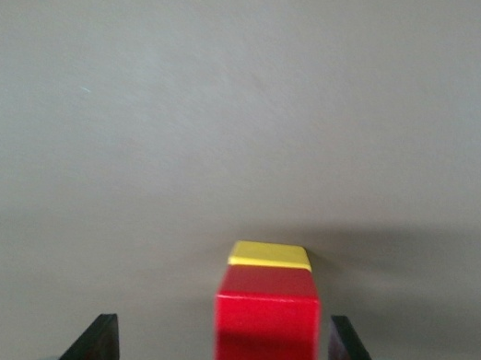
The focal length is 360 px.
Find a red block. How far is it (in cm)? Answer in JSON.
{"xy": [267, 306], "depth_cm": 17.4}
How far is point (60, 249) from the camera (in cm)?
28.1
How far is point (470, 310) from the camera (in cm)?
26.2
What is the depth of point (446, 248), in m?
0.26
